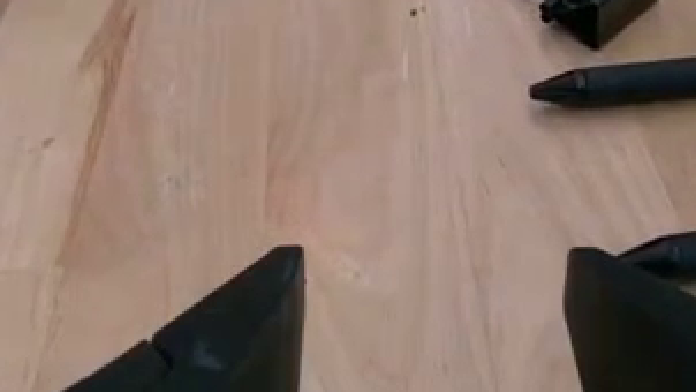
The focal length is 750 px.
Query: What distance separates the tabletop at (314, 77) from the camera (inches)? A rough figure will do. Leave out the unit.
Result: 8
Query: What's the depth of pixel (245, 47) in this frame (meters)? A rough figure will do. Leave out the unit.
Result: 0.22
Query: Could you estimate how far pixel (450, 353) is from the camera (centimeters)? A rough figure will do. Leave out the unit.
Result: 15
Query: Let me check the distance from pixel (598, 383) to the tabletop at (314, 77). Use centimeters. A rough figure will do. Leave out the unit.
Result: 14
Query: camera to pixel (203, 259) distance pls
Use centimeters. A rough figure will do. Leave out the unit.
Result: 17
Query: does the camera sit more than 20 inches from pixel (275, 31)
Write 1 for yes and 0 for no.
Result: 0
